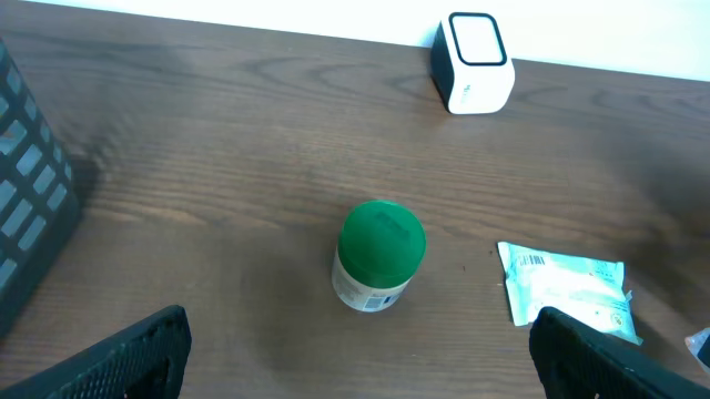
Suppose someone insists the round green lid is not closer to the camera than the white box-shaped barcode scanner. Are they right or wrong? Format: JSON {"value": "wrong"}
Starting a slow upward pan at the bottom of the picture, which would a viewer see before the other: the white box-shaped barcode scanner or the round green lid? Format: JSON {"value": "the round green lid"}
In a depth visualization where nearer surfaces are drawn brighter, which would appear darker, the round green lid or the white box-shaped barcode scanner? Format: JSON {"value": "the white box-shaped barcode scanner"}
